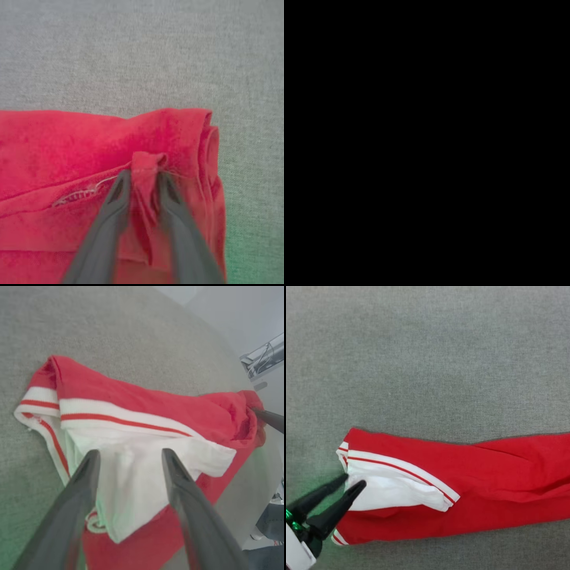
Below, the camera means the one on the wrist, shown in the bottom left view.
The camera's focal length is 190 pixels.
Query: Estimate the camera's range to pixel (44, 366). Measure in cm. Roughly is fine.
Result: Roughly 14 cm.
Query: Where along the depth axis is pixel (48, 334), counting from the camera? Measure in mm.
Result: Looks like 159 mm.
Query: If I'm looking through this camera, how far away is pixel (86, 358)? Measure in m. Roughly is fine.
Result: Its depth is about 0.17 m.
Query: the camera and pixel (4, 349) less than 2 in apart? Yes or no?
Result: No.
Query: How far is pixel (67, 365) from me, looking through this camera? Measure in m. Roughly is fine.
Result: Around 0.15 m.
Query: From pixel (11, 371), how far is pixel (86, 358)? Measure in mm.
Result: Around 65 mm, point to point.
